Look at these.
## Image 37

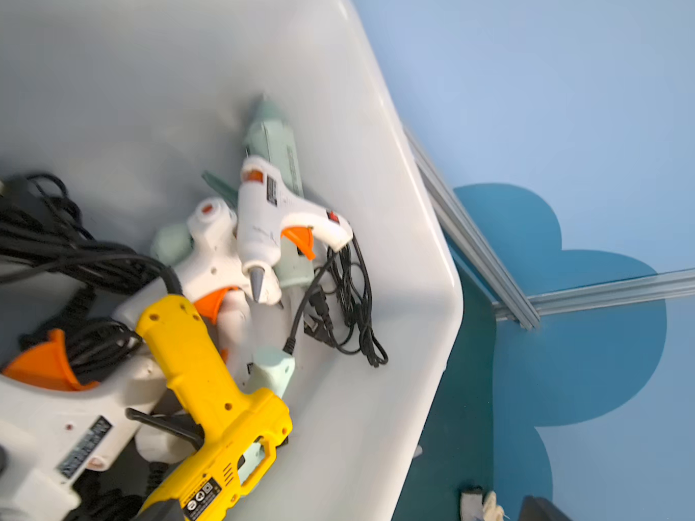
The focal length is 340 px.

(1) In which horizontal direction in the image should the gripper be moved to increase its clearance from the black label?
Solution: right
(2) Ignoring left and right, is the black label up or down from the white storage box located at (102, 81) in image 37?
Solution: down
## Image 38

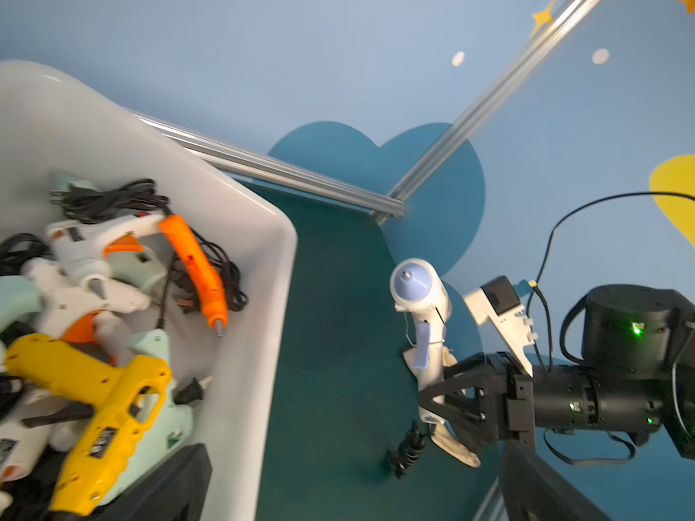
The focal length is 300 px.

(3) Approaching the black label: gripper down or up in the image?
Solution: down
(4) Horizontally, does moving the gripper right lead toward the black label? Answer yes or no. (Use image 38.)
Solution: no
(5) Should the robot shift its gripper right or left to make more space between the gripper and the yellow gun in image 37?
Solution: right
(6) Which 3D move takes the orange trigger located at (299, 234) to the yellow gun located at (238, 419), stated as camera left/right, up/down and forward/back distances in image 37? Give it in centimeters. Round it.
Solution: 2 left; 11 down; 7 back
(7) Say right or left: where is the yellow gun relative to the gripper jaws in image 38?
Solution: left
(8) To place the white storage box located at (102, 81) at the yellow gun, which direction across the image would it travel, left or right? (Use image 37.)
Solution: right
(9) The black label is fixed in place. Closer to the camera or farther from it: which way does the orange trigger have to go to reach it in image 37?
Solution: closer
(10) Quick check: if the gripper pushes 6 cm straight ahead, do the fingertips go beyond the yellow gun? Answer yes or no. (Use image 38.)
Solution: no
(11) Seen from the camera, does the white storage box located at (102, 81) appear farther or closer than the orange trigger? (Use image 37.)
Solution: closer
